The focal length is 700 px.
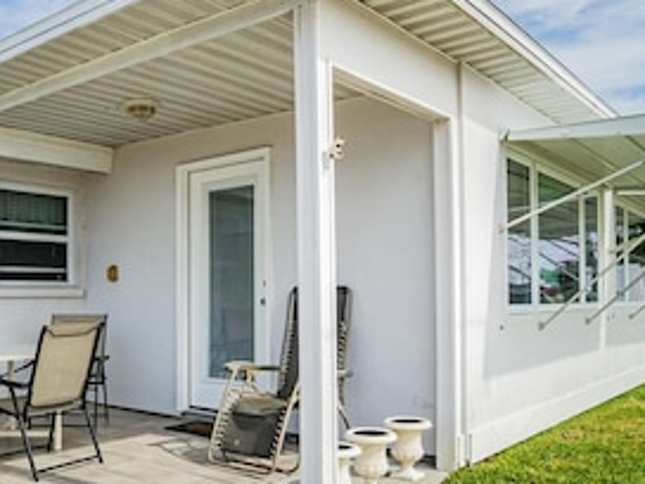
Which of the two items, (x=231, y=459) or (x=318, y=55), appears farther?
(x=231, y=459)

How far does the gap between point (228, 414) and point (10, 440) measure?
69.1 inches

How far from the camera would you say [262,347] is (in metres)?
5.86

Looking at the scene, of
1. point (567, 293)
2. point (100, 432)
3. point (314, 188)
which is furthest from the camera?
point (567, 293)

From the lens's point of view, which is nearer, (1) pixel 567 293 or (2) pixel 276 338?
(2) pixel 276 338

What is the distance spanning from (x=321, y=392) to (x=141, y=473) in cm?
162

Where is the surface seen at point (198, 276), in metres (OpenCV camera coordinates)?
(-1.16, 0.32, 6.36)

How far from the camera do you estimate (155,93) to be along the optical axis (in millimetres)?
5291

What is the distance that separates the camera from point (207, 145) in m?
6.35

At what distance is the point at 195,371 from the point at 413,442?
2507mm

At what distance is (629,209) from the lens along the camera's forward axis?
10.1 meters

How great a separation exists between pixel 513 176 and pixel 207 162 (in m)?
2.54

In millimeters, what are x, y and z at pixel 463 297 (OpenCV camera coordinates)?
(895, 382, 4872)

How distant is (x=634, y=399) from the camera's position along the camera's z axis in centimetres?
848

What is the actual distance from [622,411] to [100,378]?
5.13 metres

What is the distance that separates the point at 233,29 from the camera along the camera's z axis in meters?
4.00

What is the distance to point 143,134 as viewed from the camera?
652 cm

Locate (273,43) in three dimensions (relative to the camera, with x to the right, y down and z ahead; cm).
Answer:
(-32, -120, 444)

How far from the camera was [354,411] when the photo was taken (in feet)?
17.4

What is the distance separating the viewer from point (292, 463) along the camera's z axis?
4620 millimetres

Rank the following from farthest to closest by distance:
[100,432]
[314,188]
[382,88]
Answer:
1. [100,432]
2. [382,88]
3. [314,188]

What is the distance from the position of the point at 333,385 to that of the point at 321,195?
92 centimetres

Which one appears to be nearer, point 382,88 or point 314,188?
point 314,188
